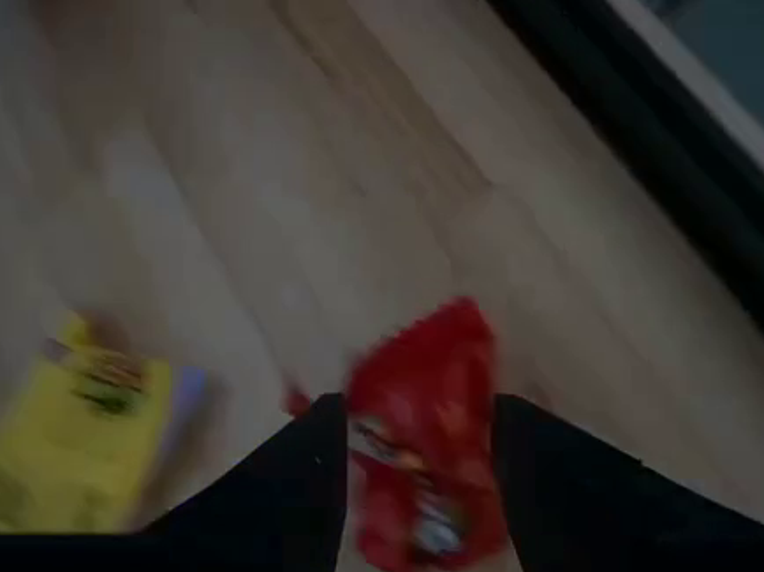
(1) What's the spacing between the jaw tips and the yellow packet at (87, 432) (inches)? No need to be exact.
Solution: 5in.
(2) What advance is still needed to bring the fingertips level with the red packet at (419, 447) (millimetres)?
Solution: 27mm.
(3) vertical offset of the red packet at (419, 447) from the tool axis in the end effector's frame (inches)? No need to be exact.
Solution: Down 1in.
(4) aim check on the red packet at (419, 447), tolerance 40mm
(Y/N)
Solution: Y.
